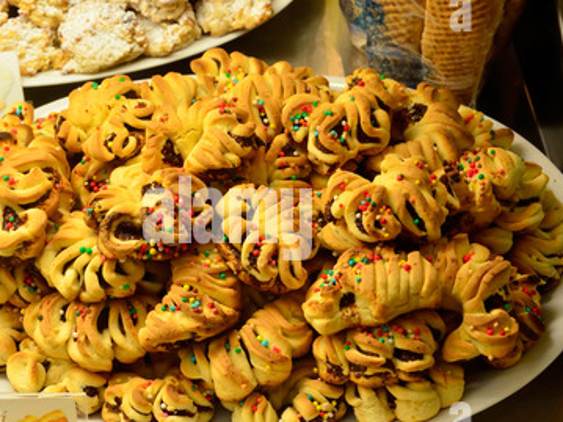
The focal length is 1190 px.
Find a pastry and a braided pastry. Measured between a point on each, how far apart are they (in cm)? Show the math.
Pastry: at (370, 289), depth ≈ 60.9 cm
Braided pastry: at (250, 352), depth ≈ 63.3 cm
Gap across the image ≈ 7.0 cm
Depth gap = 63.3 − 60.9 = 2.4 cm
Straight-line distance = √(gap across the image² + depth gap²) = √(7.0² + 2.4²) = 7.4 cm
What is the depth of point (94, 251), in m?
0.655
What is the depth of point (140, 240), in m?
0.636
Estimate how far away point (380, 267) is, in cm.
61.3
